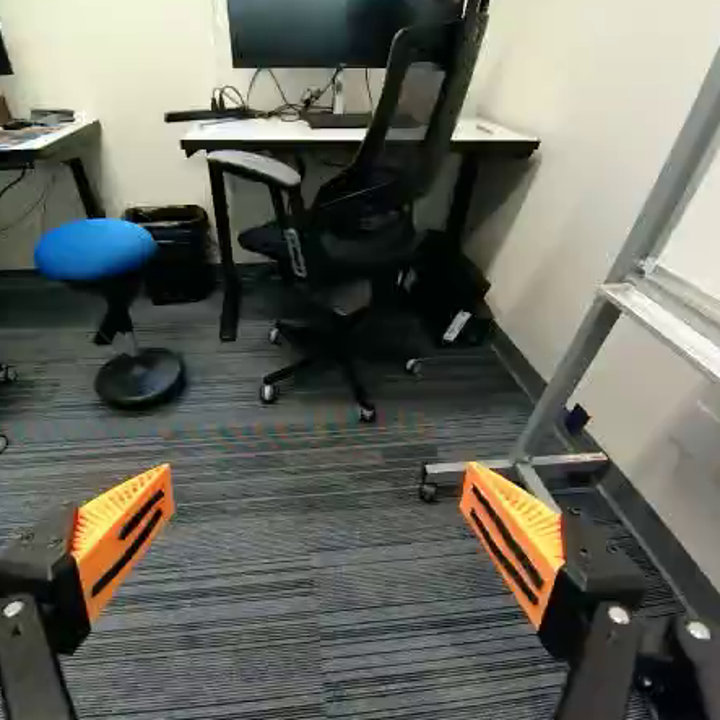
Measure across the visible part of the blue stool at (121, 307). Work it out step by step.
Real size ≈ 59.8 cm
Edge pixels: (80, 221), (165, 399)
Size in pixels = √((165 - 80)² + (399 - 221)²) = 197 px
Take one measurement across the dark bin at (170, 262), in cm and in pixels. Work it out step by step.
Real size ≈ 44.5 cm
Edge pixels: (165, 207), (174, 303)
Size in pixels = √((174 - 165)² + (303 - 207)²) = 96 px
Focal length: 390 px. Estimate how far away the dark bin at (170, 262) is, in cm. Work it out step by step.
Depth = focal length · real size / size in pixels = 390 · 44.5 / 96 = 180.8 cm
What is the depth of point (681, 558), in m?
0.92
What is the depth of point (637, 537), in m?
1.04
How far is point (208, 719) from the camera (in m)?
0.76
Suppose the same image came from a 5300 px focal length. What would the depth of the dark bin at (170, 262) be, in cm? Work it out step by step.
Depth = focal length · real size / size in pixels = 5300 · 44.5 / 96 = 2456.8 cm
